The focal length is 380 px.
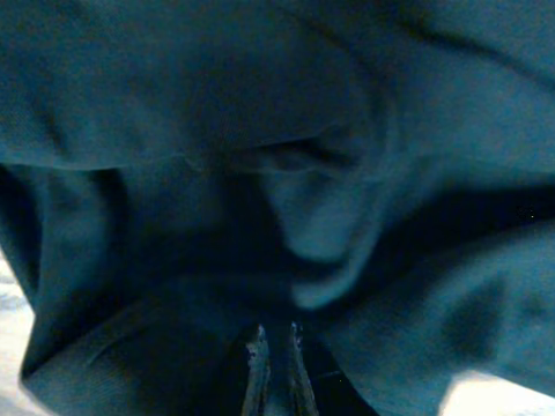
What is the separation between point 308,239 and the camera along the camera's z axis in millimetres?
158

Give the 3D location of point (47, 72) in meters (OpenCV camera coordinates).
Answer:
(-0.086, -0.051, 0.140)

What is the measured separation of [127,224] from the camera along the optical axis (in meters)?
0.153

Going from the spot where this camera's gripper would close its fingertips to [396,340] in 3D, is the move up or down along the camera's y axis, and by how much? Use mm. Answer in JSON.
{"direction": "down", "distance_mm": 25}

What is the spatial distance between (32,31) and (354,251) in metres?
0.149

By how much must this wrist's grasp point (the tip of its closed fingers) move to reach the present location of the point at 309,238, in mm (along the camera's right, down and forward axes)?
(14, -21, 63)

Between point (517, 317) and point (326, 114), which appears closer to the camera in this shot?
point (326, 114)

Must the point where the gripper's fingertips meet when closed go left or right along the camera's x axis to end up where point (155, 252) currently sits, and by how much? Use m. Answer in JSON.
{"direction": "left", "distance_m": 0.050}

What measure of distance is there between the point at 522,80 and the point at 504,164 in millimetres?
34

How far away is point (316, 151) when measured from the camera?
0.151 meters

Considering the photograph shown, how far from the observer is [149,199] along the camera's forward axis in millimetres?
152

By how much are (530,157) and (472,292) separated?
2.47 inches

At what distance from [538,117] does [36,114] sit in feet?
0.652

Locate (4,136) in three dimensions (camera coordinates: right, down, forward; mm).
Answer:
(-103, -27, 140)

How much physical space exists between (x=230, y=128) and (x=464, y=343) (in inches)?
5.49

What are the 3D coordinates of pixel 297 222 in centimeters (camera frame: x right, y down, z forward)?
(0.8, 0.6, 15.7)

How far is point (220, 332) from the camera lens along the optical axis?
0.155m

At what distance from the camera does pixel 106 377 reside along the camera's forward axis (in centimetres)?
14.4

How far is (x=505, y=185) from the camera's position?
0.527ft

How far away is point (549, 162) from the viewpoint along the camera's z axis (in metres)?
0.158

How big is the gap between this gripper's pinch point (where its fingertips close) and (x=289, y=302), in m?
0.065

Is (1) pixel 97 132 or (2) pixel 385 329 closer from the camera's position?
(1) pixel 97 132

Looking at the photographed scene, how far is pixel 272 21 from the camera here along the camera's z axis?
139 millimetres

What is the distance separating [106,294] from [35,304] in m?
0.028

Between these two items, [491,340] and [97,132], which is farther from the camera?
[491,340]
